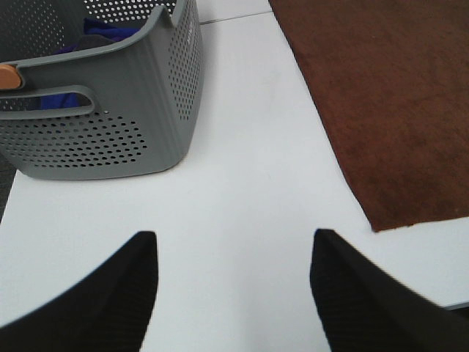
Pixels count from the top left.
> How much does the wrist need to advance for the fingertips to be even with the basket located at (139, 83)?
About 26 centimeters along the axis.
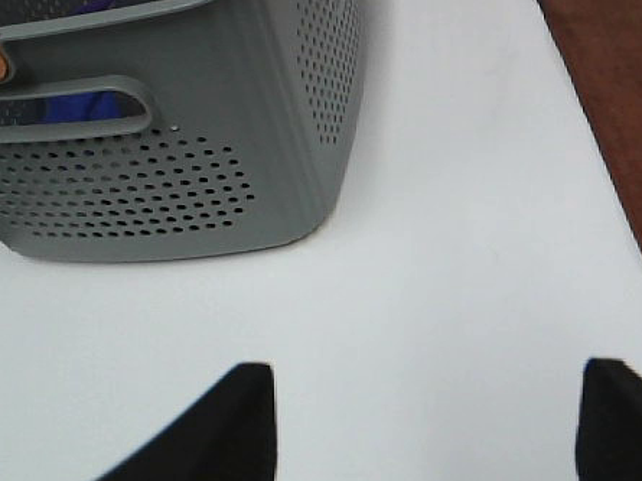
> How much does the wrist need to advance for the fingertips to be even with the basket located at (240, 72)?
About 26 centimeters along the axis.
